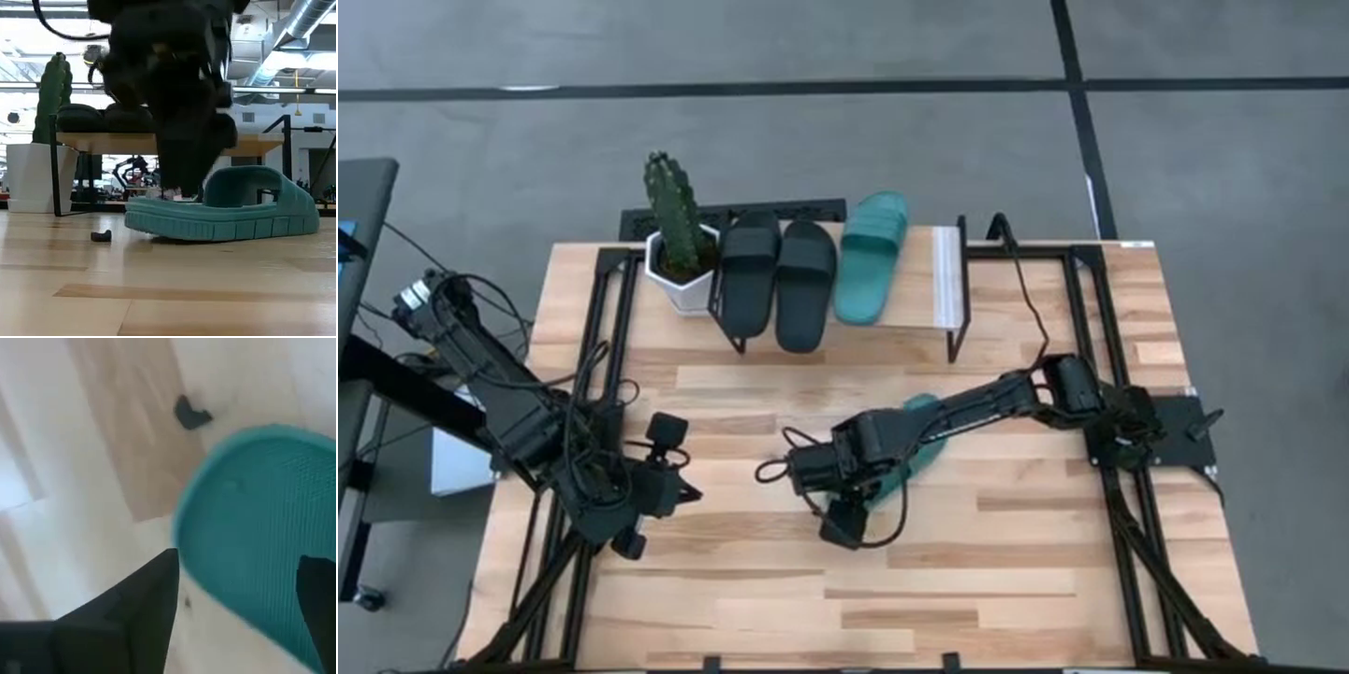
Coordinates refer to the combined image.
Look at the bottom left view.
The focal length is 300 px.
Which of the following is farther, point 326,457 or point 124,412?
point 124,412

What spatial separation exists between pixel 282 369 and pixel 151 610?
0.10 metres

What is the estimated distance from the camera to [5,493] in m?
0.18

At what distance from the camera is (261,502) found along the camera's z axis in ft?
0.43

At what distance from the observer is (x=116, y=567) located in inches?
6.58

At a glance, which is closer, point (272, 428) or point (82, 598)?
point (272, 428)

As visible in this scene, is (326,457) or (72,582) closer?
(326,457)

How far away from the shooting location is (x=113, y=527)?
16.1 centimetres

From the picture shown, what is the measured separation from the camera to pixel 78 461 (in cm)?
15.7

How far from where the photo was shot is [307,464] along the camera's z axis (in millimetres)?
120

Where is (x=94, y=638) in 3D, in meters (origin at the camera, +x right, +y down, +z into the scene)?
(-0.011, 0.020, 0.047)

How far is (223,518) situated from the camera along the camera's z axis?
0.14 meters

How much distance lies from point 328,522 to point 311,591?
5.0 cm

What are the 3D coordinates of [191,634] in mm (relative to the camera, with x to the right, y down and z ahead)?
(13, 70, 164)

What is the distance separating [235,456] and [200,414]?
2.4 cm

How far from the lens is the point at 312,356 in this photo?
112 mm

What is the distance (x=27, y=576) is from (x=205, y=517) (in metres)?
0.12
